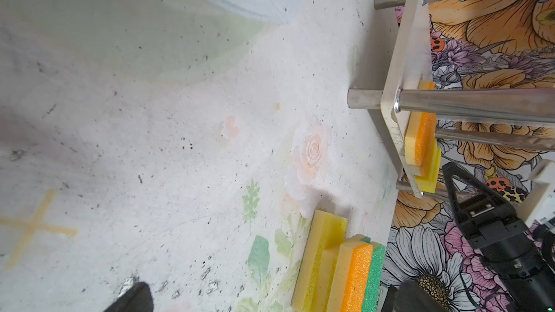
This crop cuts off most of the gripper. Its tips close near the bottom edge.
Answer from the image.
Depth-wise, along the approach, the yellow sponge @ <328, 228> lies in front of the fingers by 174 millimetres.
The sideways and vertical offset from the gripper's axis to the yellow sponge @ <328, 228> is 62 millimetres right and 125 millimetres down.
